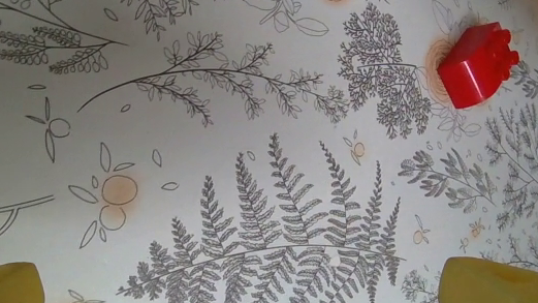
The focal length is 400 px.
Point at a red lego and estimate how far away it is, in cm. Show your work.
Location: (478, 63)
Edge pixels: (449, 95), (508, 31)
Size in the image = √((508 − 449)² + (95 − 31)²) = 87 px
Physical size ≈ 5.3 cm
Depth = focal length × physical size ÷ size in the image = 400 × 5.3 ÷ 87 = 24.4 cm
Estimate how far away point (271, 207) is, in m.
0.181
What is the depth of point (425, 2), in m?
0.241
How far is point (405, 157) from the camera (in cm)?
23.0
